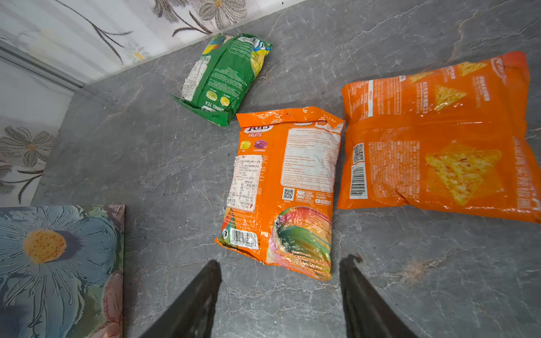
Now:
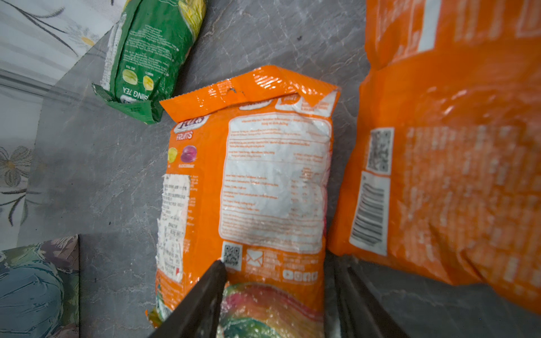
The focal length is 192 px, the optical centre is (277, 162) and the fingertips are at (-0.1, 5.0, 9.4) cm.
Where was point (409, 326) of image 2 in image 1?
[369, 227]
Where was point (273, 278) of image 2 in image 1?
[310, 203]
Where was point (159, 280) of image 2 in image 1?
[232, 215]
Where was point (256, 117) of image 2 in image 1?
[305, 129]
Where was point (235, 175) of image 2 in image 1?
[291, 156]
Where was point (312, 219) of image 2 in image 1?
[329, 177]
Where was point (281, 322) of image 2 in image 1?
[312, 223]
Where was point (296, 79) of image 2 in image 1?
[326, 114]
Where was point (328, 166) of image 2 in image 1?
[337, 155]
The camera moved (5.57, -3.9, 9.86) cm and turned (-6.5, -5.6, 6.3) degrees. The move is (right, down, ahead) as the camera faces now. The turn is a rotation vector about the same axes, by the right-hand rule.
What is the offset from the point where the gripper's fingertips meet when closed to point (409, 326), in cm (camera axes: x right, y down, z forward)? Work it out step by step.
Same point in image 1: (369, 227)
Lens distortion: small
Corrected for the turn = (369, 227) rotated by (6.5, 5.6, -6.3) degrees = (396, 195)
Disparity in y = 195 - 326 = -131 px
Pixels from centre = 195 - 162 = 33 px
Depth = (focal length * move down - pixels from centre * move ahead) / disparity = (192 * (-3.9) - 33 * 9.86) / (-131) = (-748.8 - 325.38) / (-131) = -1074.18 / (-131) = 8.2 cm
Right of the camera ~ 5.6 cm
Down from the camera ~ 6.6 cm
Offset = (right, down, depth) - fingertips = (5.6, 6.6, 8.2) - (-0.1, 5.0, 9.4) = (5.7, 1.6, -1.2) cm
Is that point where the fingertips would close? no
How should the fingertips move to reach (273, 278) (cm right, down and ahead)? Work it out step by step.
Same point in image 1: (310, 203)
Lens distortion: small
Corrected for the turn = (310, 203) rotated by (6.5, 5.6, -6.3) degrees = (332, 176)
Disparity in y = 176 - 278 = -102 px
Pixels from centre = 176 - 162 = 14 px
Depth = (focal length * move down - pixels from centre * move ahead) / disparity = (192 * (-3.9) - 14 * 9.86) / (-102) = (-748.8 - 138.04) / (-102) = -886.84 / (-102) = 8.7 cm
Right of the camera ~ -0.2 cm
Down from the camera ~ 5.0 cm
Offset = (right, down, depth) - fingertips = (-0.2, 5.0, 8.7) - (-0.1, 5.0, 9.4) = (-0.1, 0.0, -0.7) cm
Is that point where the fingertips would close? yes
